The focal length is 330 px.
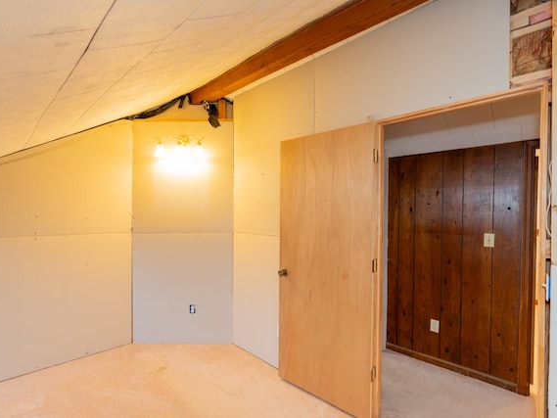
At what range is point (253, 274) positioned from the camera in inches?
124

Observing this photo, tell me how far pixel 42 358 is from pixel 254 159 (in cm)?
254

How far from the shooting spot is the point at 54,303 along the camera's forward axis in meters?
2.85

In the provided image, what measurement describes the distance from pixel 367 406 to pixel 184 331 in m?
1.97

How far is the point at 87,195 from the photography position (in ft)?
10.0

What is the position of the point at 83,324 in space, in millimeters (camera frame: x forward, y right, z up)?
(3027, -1823, -1080)

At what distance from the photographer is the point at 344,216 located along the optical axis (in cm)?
226

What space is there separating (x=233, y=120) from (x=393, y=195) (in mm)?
1804

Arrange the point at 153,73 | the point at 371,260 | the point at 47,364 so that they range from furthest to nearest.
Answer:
the point at 47,364 → the point at 371,260 → the point at 153,73

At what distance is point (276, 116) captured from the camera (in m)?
2.88

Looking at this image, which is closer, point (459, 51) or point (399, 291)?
point (459, 51)

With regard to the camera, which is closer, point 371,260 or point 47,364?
point 371,260

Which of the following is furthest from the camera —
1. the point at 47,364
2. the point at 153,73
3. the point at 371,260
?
the point at 47,364

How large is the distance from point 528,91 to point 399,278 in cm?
216

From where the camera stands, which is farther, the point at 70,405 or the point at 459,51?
the point at 70,405

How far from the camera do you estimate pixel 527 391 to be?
2561 millimetres

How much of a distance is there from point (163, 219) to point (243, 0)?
252 cm

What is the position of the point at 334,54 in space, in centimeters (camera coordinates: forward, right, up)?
(242, 41, 113)

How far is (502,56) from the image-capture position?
167 centimetres

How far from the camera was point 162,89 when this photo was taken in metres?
2.42

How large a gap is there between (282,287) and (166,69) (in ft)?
5.85

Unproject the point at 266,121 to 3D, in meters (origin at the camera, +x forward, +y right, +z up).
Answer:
(2.98, -0.11, 0.79)

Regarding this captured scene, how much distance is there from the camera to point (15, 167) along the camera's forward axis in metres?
2.64
